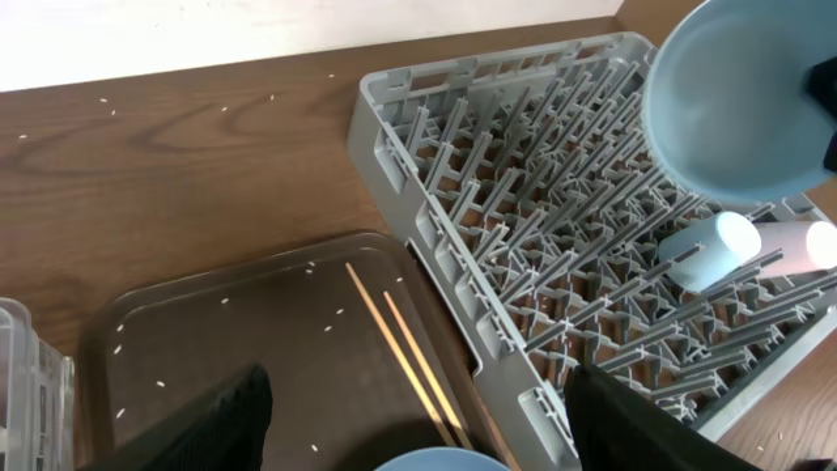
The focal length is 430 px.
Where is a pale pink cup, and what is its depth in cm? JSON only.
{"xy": [804, 246], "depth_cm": 49.3}
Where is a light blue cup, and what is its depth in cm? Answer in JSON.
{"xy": [706, 249], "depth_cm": 46.7}
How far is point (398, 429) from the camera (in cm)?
37.7
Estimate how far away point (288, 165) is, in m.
0.494
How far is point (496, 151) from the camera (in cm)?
57.2
